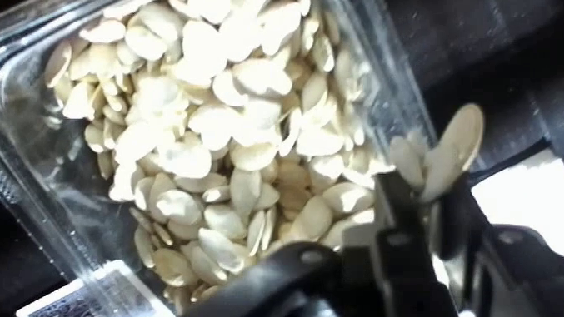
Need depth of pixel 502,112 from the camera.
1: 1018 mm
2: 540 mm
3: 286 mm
3: 286 mm

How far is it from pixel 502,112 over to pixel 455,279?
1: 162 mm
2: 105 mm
1: 162 mm

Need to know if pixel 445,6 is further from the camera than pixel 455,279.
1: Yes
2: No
1: Yes

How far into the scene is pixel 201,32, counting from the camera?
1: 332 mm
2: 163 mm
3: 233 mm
3: 233 mm

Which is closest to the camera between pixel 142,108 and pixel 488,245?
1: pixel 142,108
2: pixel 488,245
2: pixel 488,245

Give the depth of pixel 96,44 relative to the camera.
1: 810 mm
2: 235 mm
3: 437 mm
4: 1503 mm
2: 235 mm

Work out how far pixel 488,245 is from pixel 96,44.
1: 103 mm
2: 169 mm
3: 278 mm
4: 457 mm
2: 169 mm

